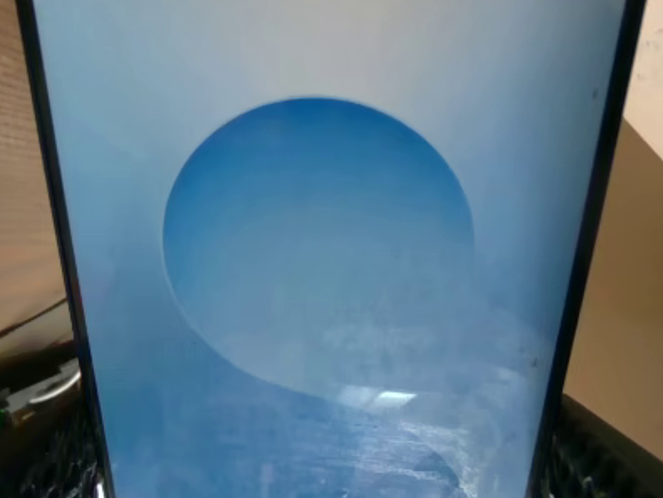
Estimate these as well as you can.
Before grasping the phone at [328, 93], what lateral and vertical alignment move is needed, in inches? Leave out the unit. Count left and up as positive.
[-0.1, 2.3]
